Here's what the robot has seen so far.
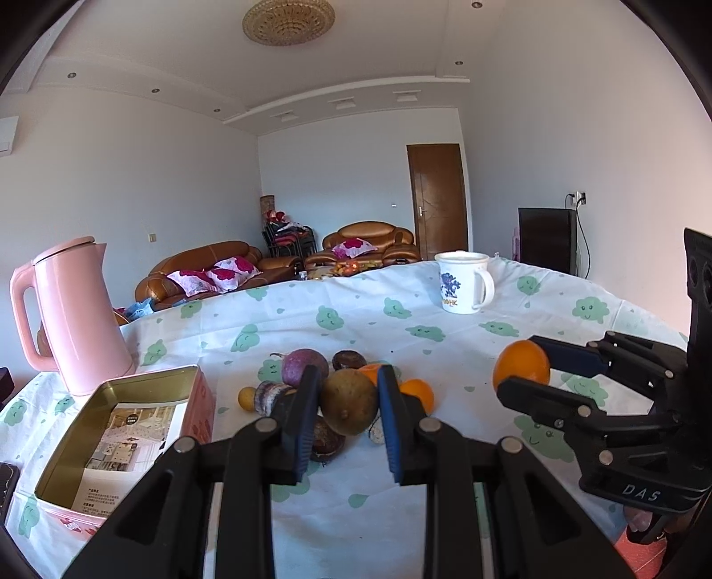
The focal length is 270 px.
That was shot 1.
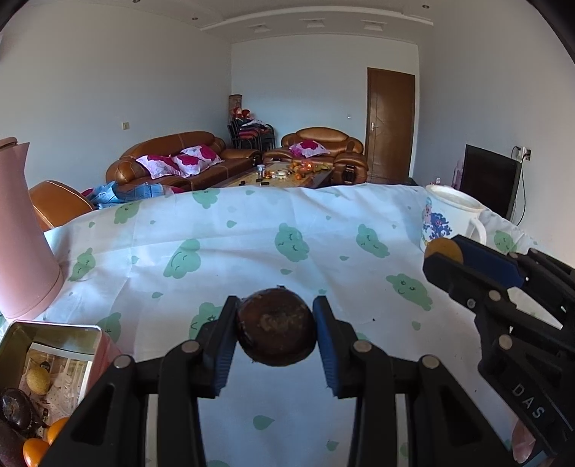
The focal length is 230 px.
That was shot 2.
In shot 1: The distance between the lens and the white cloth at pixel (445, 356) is 32 cm.
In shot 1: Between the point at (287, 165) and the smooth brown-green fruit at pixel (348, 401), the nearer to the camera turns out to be the smooth brown-green fruit at pixel (348, 401).
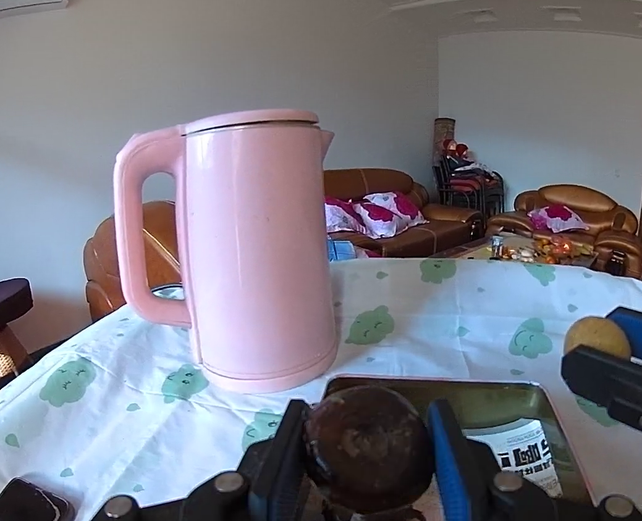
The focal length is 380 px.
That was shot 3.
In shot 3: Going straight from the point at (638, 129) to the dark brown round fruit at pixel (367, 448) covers 461 cm.
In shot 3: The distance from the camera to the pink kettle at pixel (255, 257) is 30 cm.
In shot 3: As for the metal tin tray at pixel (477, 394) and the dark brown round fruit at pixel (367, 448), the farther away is the metal tin tray.
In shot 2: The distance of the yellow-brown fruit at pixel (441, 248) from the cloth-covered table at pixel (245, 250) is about 24 cm.
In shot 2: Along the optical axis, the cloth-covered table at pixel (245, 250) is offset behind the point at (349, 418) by 18 cm.
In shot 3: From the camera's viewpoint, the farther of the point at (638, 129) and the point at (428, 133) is the point at (428, 133).
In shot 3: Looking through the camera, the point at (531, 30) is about 341 cm away.
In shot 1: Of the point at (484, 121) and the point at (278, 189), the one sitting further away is the point at (278, 189).
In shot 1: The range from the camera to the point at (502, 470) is 6 cm.
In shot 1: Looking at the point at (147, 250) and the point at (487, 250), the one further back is the point at (487, 250).
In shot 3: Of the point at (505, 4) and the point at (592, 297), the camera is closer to the point at (592, 297).
